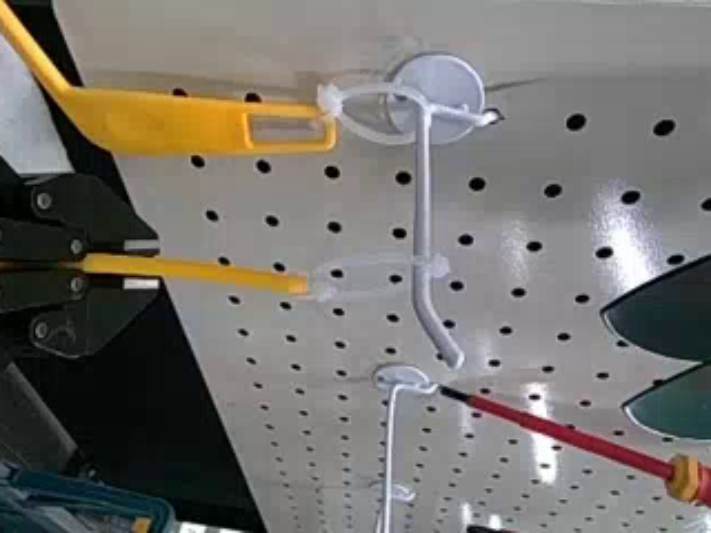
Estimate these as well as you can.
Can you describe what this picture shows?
It shows a perforated board with hooks on it, with tools and other items hanging from or near them.
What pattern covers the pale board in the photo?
It is covered with rows of small dark round holes.
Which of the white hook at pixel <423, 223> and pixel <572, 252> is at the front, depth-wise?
The white hook at pixel <423, 223>.
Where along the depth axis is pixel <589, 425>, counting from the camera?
30.0 centimeters.
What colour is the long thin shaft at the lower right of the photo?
The shaft is red.
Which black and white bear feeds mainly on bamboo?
The giant panda feeds mainly on bamboo.
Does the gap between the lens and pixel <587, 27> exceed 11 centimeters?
Yes.
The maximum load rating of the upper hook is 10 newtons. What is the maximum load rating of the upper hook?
10 newtons
